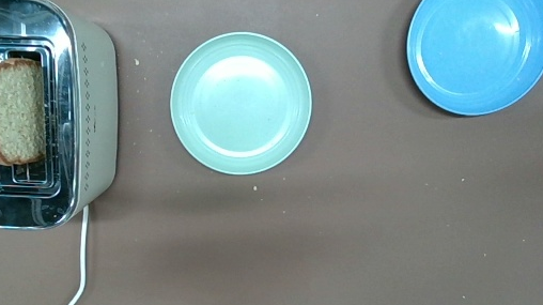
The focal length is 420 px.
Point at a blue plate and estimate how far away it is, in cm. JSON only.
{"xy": [481, 32], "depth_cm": 57.3}
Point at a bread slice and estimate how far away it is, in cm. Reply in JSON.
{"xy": [11, 112], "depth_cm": 41.0}
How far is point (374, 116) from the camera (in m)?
0.605
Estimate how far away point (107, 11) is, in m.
0.587
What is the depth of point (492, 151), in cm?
61.0
